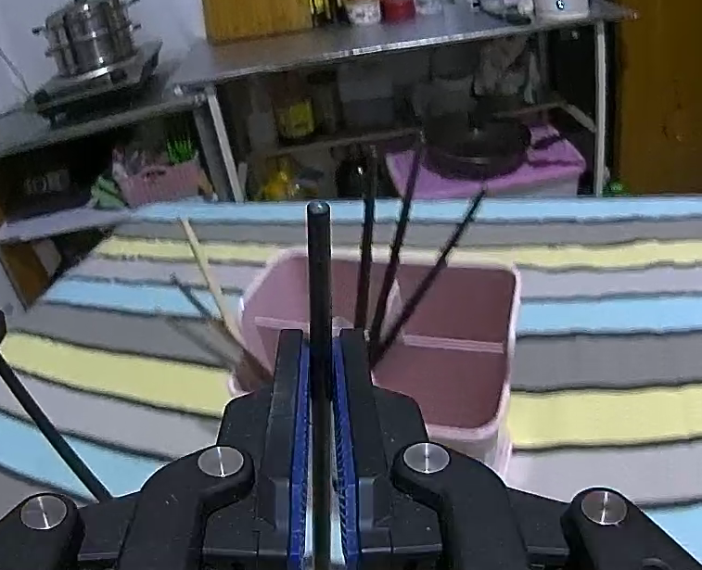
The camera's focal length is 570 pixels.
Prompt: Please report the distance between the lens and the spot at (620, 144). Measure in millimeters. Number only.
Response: 1529

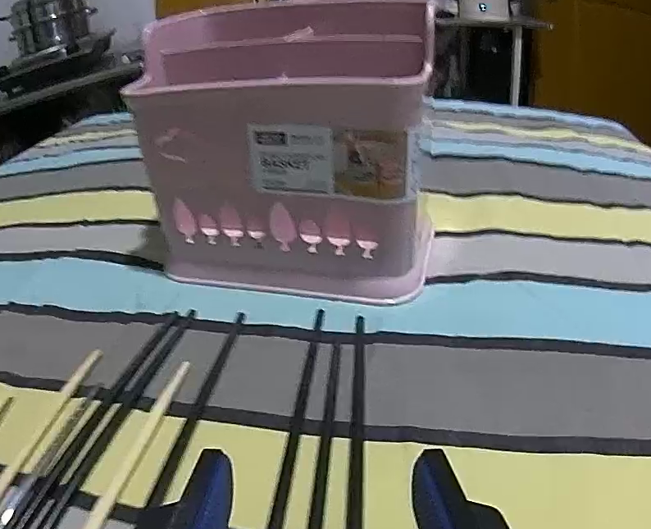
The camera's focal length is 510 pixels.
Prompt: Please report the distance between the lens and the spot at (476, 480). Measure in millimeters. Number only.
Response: 160

